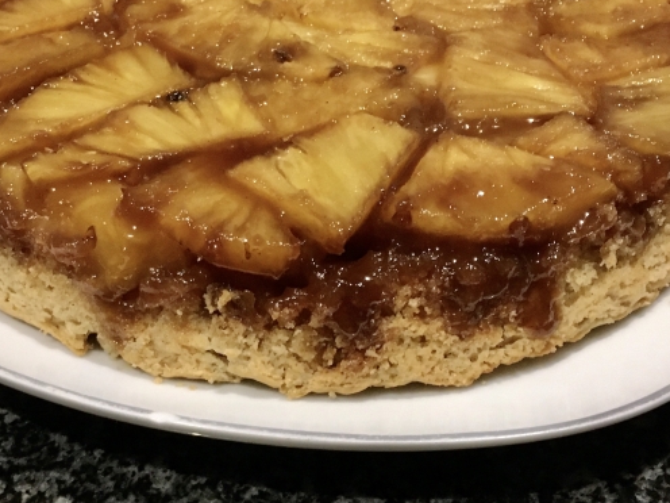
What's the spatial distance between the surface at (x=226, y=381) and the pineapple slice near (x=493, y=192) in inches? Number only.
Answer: 3.6
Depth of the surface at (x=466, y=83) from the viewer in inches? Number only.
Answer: 16.3
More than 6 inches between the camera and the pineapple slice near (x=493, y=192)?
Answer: yes
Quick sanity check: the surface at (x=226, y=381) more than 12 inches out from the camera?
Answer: yes
